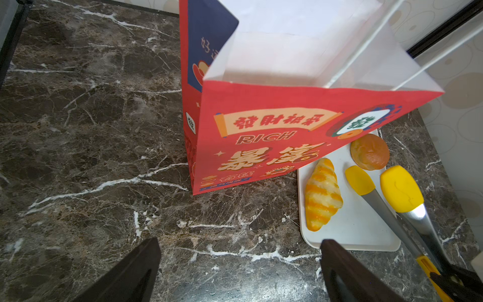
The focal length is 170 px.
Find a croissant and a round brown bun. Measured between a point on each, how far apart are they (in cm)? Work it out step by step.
Croissant: pixel (324, 201), depth ≈ 34.3 cm
Round brown bun: pixel (369, 150), depth ≈ 42.7 cm
Gap in the image plane ≈ 18.6 cm
Depth gap = 42.7 - 34.3 = 8.4 cm
Total distance = sqrt(gap in the image plane^2 + depth gap^2) = sqrt(18.6^2 + 8.4^2) = 20.4 cm
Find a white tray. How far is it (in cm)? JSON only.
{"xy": [356, 227], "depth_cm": 39.5}
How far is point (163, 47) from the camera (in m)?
0.400
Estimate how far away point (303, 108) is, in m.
0.116
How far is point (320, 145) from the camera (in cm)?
20.9
